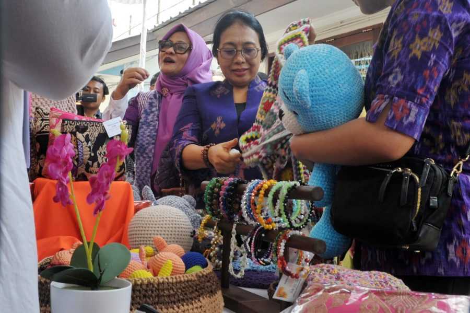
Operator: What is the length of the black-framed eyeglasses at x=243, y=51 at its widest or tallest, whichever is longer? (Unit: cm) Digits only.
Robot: 13
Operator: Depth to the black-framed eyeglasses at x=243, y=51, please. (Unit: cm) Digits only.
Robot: 228
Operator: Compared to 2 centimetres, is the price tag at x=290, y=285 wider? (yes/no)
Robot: yes
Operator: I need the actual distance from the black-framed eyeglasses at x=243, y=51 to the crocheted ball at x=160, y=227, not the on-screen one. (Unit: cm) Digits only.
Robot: 71
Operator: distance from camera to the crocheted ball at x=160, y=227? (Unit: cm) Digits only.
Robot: 180
